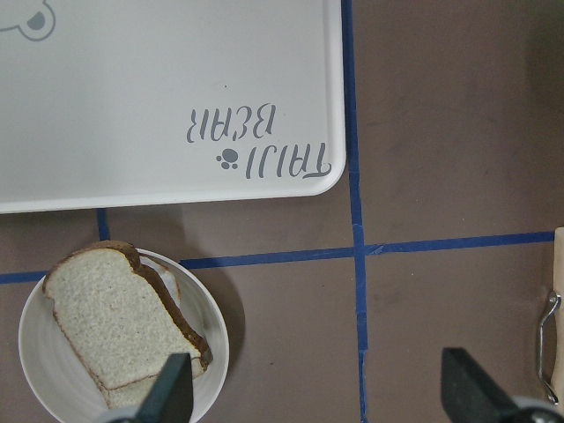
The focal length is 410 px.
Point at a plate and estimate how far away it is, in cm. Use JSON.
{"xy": [59, 381], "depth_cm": 40.5}
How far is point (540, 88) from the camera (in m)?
0.375
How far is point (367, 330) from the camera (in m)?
0.407
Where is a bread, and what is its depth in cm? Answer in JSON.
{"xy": [118, 316], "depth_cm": 36.9}
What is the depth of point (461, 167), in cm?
38.5
